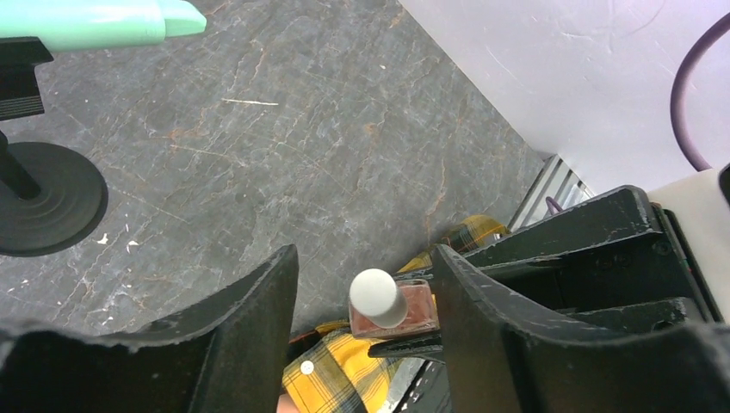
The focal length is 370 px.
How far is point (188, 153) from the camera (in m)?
0.422
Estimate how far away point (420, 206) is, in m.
0.542
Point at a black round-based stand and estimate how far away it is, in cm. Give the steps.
Location: (54, 193)
Edges: (54, 144), (54, 252)
Span in pixels = 252 - 144 = 108 px
Physical span: about 10.4 cm
Distance from the camera = focal length * physical span / span in pixels = 370 * 10.4 / 108 = 35.6 cm
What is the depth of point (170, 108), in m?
0.430
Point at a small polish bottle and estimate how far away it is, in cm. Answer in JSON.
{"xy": [391, 305], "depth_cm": 11.8}
